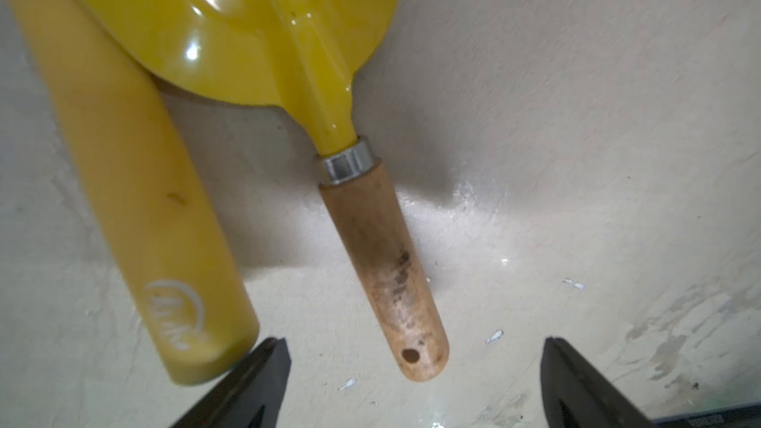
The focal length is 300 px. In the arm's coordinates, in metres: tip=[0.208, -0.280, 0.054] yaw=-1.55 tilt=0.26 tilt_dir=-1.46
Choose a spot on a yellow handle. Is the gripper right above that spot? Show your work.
Yellow handle: pixel (139, 181)
Spot straight below the gripper: (410, 329)
Gap right in the picture ≈ -0.062 m
Gap up in the picture ≈ 0.057 m
Picture right, in the arm's axes = (cos(yaw), sin(yaw)) = (cos(-1.55), sin(-1.55)) = (0.021, -1.000)
Picture up, in the arm's axes = (-sin(yaw), cos(yaw)) = (1.000, 0.021)
Move = gap right × picture right + gap up × picture up = -0.062 × (0.021, -1.000) + 0.057 × (1.000, 0.021) = (0.056, 0.063) m
Goal = tip + move = (0.208, -0.280) + (0.056, 0.063) = (0.264, -0.217) m
Length of the move = √(0.056² + 0.063²) = 0.084 m
Lined up (within 0.02 m)? 0.084 ≥ 0.02, so no
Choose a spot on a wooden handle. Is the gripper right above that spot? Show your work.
Wooden handle: pixel (382, 266)
Spot straight below the gripper: (410, 329)
Gap right in the picture ≈ -0.007 m
Gap up in the picture ≈ 0.025 m
Picture right, in the arm's axes = (cos(yaw), sin(yaw)) = (cos(-1.55), sin(-1.55)) = (0.021, -1.000)
Picture up, in the arm's axes = (-sin(yaw), cos(yaw)) = (1.000, 0.021)
Move = gap right × picture right + gap up × picture up = -0.007 × (0.021, -1.000) + 0.025 × (1.000, 0.021) = (0.025, 0.008) m
Goal = tip + move = (0.208, -0.280) + (0.025, 0.008) = (0.233, -0.272) m
Length of the move = √(0.025² + 0.008²) = 0.026 m
Lined up (within 0.02 m)? 0.026 ≥ 0.02, so no
